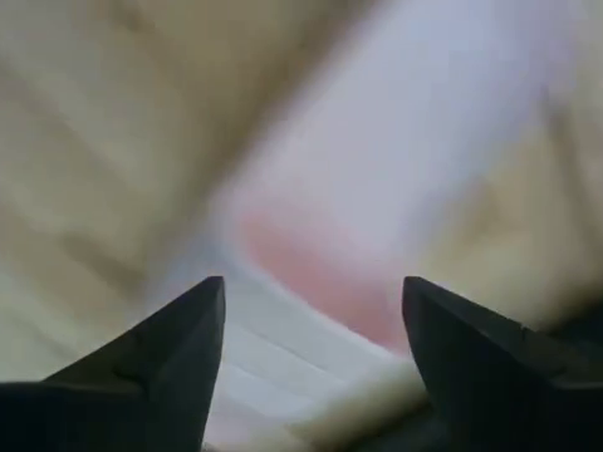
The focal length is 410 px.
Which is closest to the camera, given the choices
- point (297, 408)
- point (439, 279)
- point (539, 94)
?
point (539, 94)

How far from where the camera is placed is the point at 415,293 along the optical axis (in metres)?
0.10

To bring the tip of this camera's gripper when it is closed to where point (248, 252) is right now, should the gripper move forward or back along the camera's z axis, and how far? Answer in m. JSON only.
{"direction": "forward", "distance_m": 0.087}

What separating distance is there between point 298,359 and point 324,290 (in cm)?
5.1

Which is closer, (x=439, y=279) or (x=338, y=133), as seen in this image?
(x=338, y=133)

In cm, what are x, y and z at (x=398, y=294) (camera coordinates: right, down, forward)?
(5.4, 3.8, 22.9)

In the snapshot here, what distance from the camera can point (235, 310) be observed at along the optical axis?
0.21 metres

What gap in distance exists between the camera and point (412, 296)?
0.329ft

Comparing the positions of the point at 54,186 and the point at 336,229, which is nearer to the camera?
the point at 54,186

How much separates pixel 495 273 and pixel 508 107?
96 millimetres

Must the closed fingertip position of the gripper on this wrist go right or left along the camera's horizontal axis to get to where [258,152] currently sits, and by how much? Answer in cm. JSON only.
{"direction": "left", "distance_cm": 2.5}

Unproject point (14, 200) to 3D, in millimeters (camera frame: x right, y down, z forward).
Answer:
(-119, -11, 163)

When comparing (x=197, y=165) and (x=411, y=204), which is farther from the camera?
(x=411, y=204)

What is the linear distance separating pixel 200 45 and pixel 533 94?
0.484 feet

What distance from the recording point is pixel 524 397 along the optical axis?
6.3 cm

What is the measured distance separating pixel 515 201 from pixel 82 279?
0.716ft

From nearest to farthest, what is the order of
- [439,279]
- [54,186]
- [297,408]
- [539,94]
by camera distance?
[54,186] < [539,94] < [439,279] < [297,408]

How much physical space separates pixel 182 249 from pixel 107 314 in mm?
53

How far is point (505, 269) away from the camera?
0.24 m

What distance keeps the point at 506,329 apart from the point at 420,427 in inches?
8.91

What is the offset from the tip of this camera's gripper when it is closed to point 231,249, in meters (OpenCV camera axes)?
(-0.040, -0.007, 0.084)

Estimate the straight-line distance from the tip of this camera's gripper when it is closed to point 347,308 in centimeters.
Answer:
12.1

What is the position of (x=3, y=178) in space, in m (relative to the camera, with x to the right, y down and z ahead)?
(-0.120, -0.019, 0.158)

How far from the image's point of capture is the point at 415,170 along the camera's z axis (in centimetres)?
19.4

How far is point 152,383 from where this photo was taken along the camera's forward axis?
6.0cm

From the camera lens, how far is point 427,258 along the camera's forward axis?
22.0cm

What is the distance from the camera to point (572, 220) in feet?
0.75
